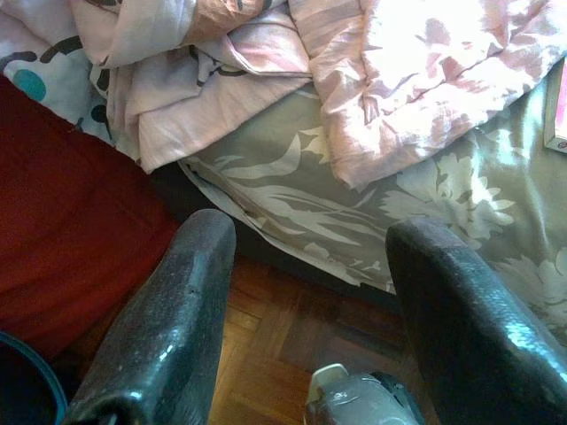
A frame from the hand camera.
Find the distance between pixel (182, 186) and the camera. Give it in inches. It's 20.4 inches away.
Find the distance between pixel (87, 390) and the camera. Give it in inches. It's 2.1 inches away.
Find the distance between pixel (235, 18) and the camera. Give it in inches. It's 11.1 inches away.
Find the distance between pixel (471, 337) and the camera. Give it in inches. It's 2.4 inches away.
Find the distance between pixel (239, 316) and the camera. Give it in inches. It's 27.1 inches away.
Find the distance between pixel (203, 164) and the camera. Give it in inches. It's 16.4 inches away.
